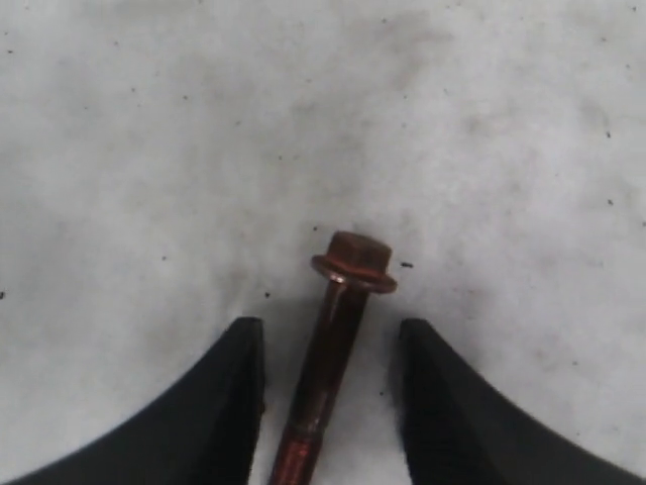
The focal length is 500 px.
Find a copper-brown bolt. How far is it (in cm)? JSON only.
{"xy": [355, 262], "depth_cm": 10.9}
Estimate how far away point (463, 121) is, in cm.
12.0
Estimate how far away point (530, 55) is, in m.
0.119
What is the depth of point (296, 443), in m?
0.115
